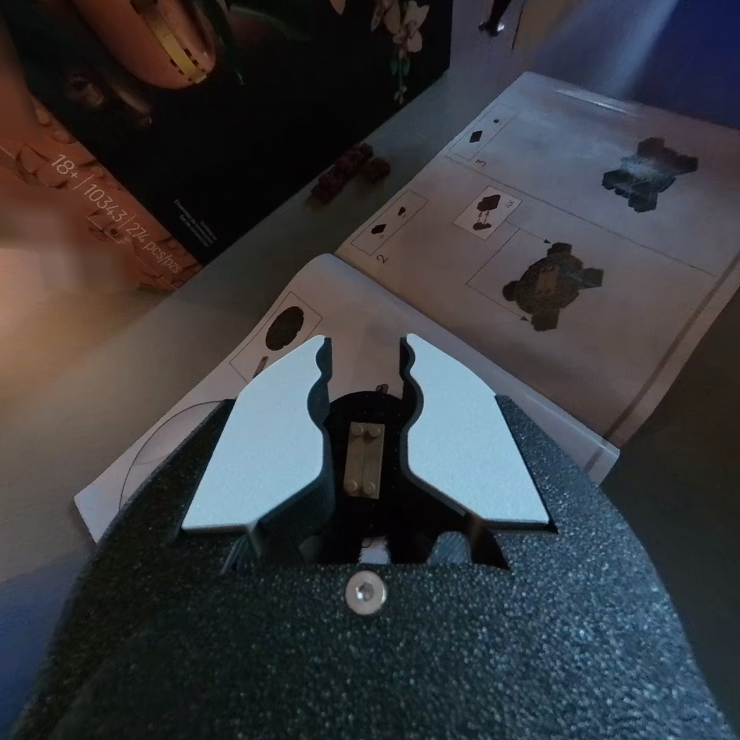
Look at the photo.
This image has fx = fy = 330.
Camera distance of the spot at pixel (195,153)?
approximately 170 mm
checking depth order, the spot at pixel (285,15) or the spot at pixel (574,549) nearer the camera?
the spot at pixel (574,549)
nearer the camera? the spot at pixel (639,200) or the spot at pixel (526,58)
the spot at pixel (639,200)
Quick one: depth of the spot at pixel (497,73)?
approximately 238 mm
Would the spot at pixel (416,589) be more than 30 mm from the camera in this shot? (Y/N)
Y
